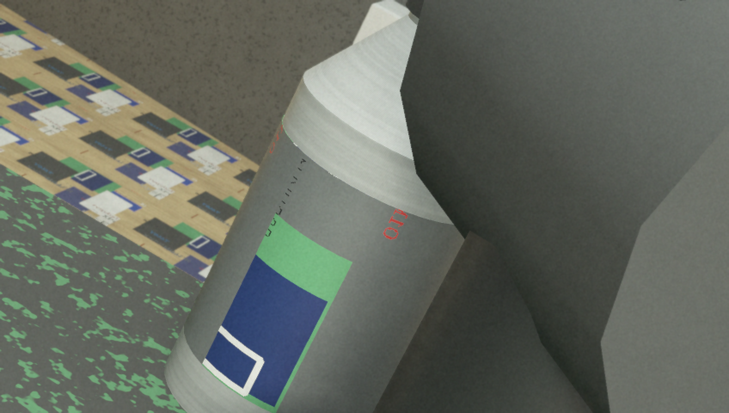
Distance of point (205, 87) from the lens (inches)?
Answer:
116.8 inches or so.
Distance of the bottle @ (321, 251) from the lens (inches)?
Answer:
17.2 inches or so.
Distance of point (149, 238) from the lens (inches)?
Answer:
95.3 inches or so.
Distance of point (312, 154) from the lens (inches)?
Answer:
17.2 inches or so.
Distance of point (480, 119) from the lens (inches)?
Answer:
13.1 inches or so.
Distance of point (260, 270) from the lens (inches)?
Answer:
17.6 inches or so.
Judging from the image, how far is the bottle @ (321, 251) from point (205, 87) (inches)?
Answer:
Somewhere around 100.6 inches.
